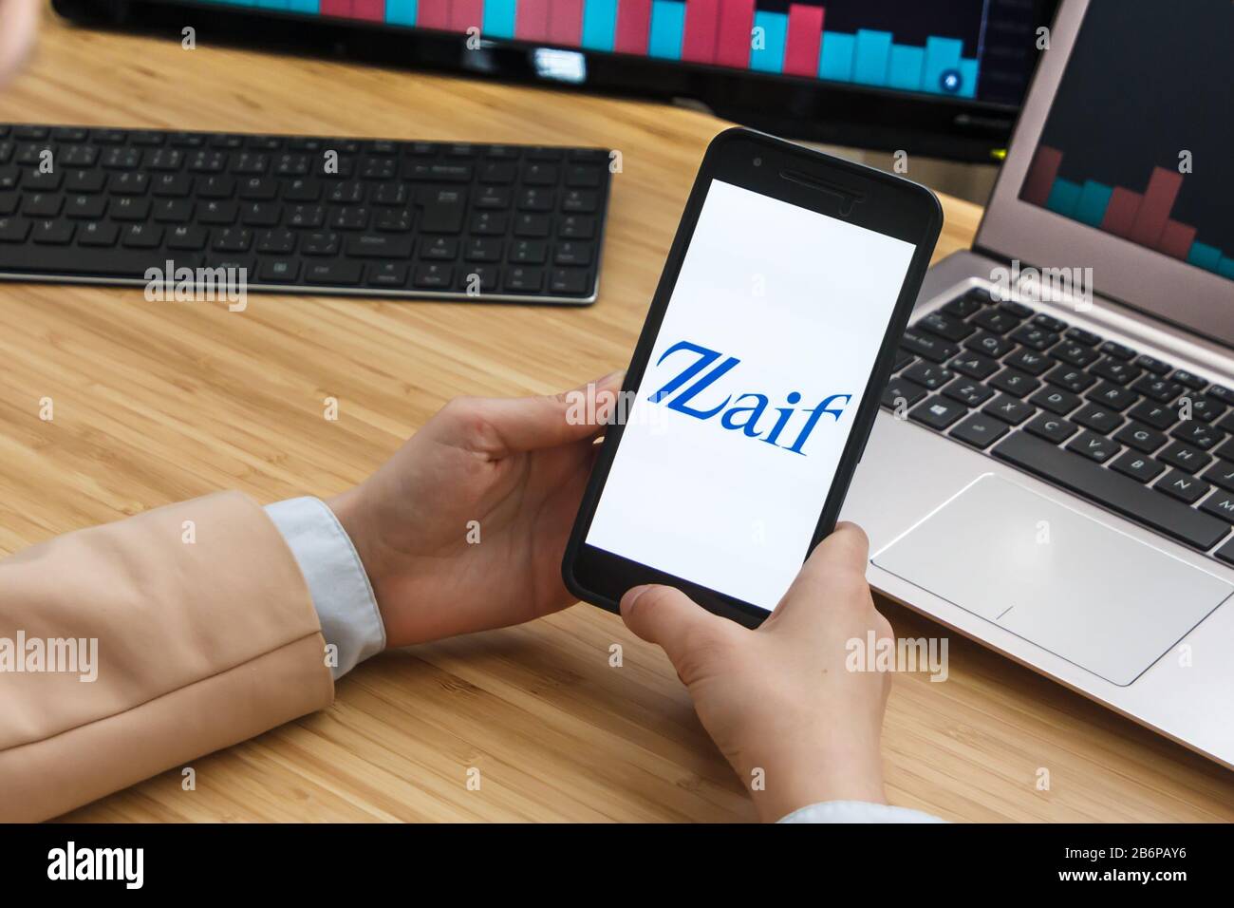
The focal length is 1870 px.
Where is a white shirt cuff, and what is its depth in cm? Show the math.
Position in the image: (332, 579)
Opposite edges: (296, 498), (365, 658)
Span in pixels = √((365 - 296)² + (658 - 498)²) = 174 px
Real span ≈ 5.4 cm
Distance from the camera = focal length × real span / span in pixels = 1870 × 5.4 / 174 = 58.0 cm
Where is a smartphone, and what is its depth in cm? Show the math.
Position in the image: (752, 377)
Opposite edges: (615, 611), (844, 162)
Span in pixels = √((844 - 615)² + (611 - 162)²) = 504 px
Real span ≈ 15.5 cm
Distance from the camera = focal length × real span / span in pixels = 1870 × 15.5 / 504 = 57.5 cm
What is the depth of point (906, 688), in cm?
57.7
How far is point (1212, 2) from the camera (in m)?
0.685
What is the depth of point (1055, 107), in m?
0.725
